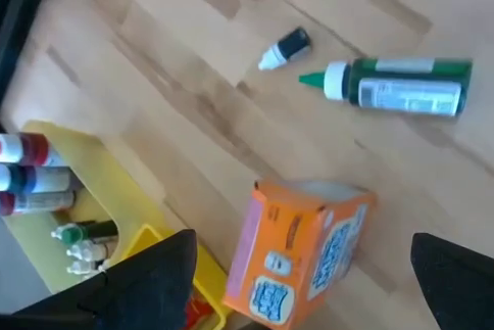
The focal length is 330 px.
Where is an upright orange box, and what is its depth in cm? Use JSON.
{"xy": [297, 254], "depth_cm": 15.9}
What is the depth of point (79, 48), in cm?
40.4
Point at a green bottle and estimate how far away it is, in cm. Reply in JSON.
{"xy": [401, 84], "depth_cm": 21.7}
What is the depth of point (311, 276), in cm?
17.1
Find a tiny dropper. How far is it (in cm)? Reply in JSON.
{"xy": [285, 48], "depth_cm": 27.1}
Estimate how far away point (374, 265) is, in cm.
26.4
